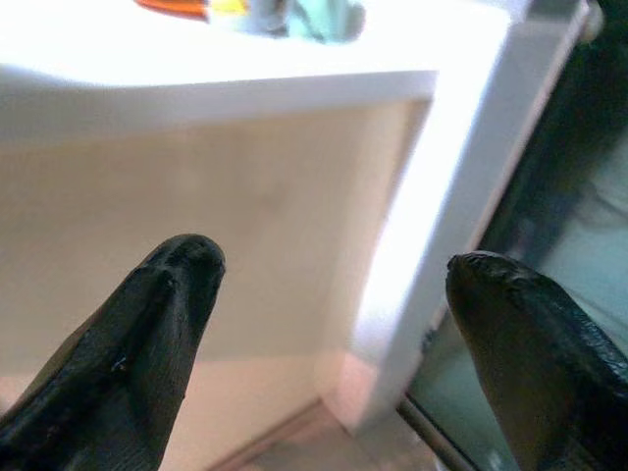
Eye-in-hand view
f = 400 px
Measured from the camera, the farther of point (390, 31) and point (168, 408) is point (390, 31).
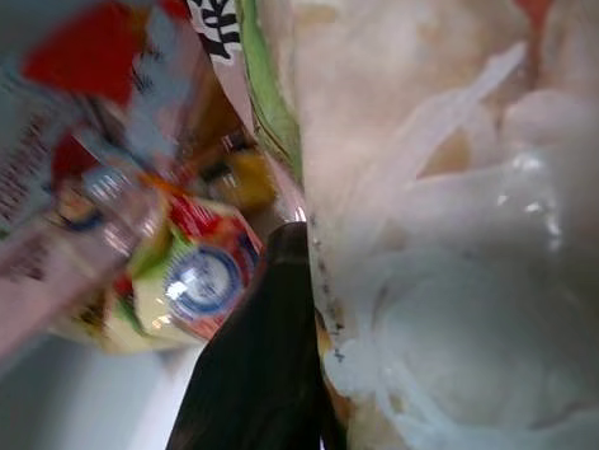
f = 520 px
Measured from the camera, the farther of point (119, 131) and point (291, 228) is point (119, 131).
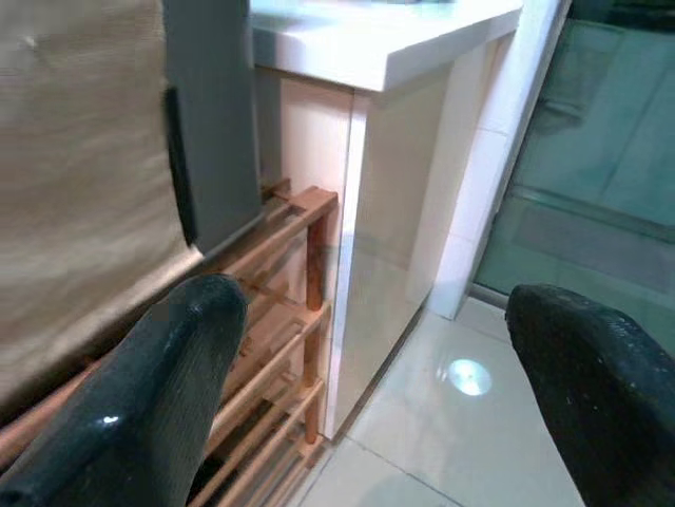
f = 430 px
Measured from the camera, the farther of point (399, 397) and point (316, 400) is point (399, 397).
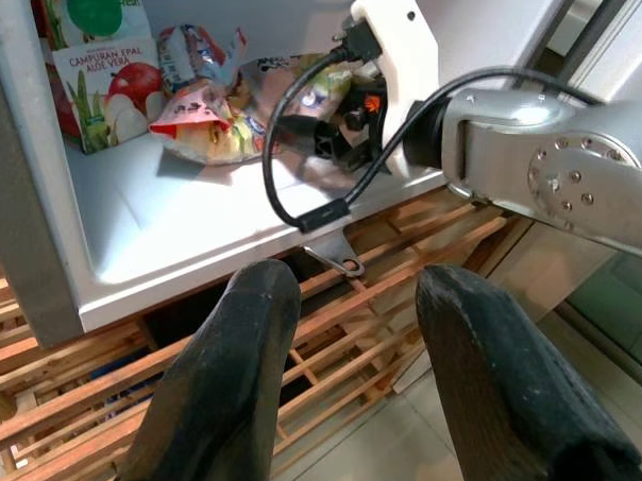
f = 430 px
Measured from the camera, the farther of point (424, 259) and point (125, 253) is point (424, 259).
